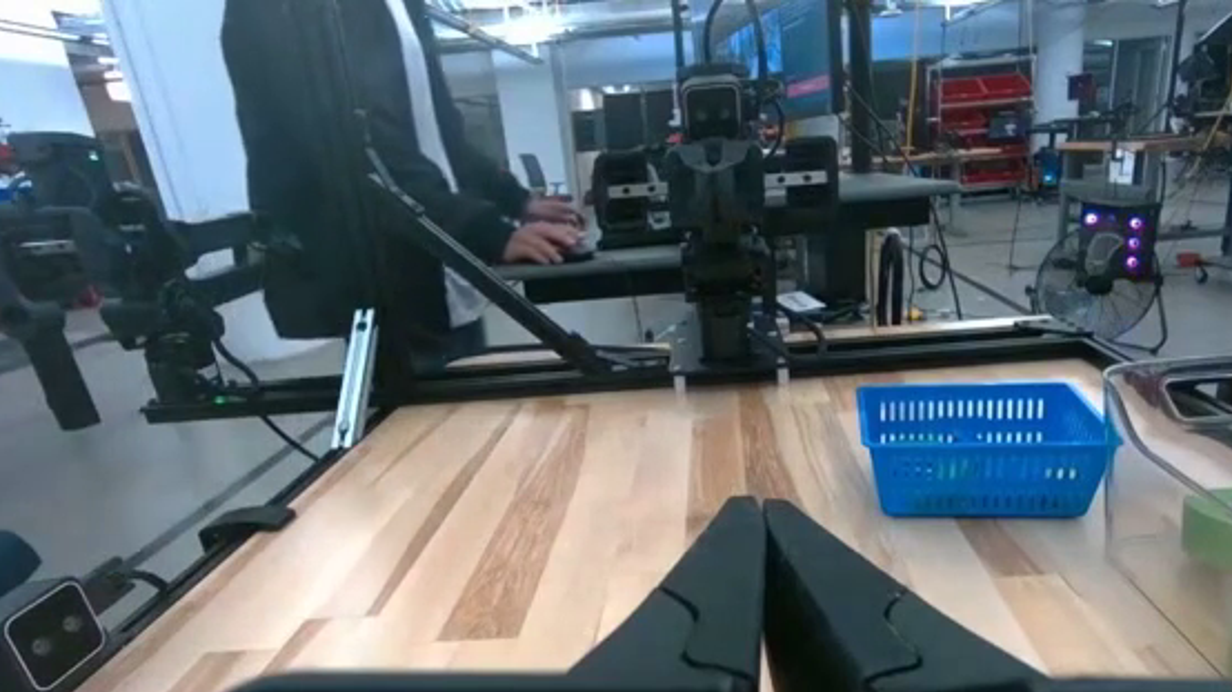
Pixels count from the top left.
(1) Before the grasp: does the blue basket seen at (x=986, y=448) fit within a 0.08 m grip aperture? (yes/no)
Solution: No.
(2) Let me know the depth of the blue basket seen at (x=986, y=448). Tell me briefly.
Solution: About 0.443 m from the camera.
